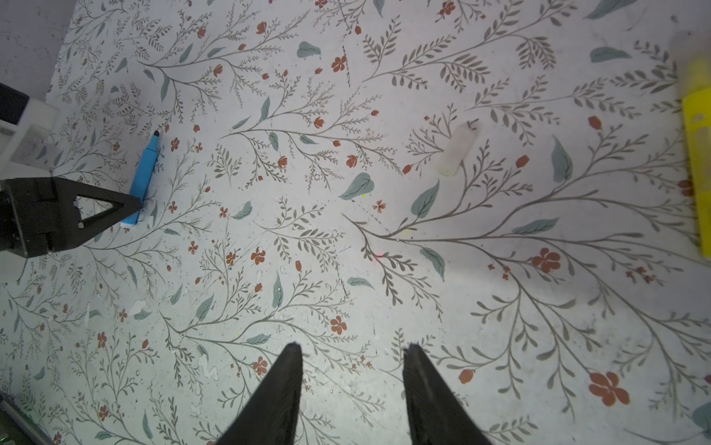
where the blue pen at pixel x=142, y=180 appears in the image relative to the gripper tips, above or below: above
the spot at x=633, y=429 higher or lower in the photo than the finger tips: lower
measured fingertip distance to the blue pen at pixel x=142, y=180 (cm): 36.5
